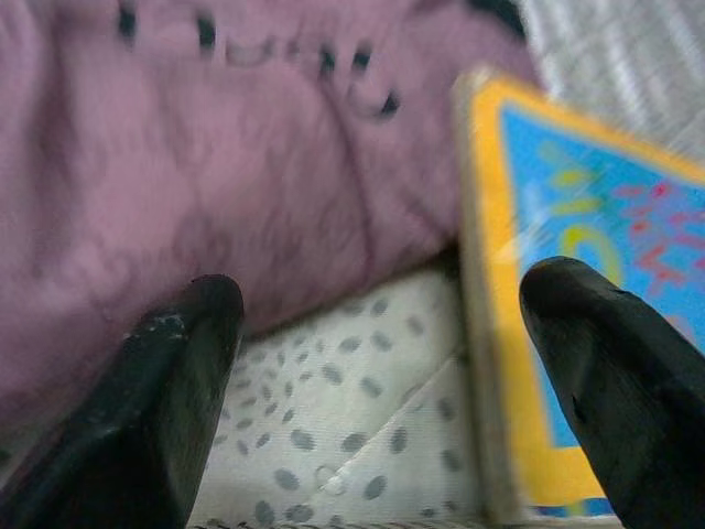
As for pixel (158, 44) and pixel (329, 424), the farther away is pixel (329, 424).
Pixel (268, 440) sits 14cm from the camera.
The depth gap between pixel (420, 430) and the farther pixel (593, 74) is 15cm.
